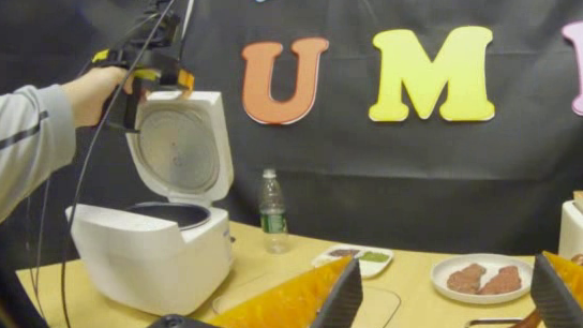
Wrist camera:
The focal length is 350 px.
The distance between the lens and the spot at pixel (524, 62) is seventy-one centimetres.
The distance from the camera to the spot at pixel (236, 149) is one hundred twenty centimetres.
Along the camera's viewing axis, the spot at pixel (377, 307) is fifty-three centimetres out.
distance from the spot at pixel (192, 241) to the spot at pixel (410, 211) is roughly sixty-two centimetres
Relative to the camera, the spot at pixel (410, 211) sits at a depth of ninety-one centimetres.
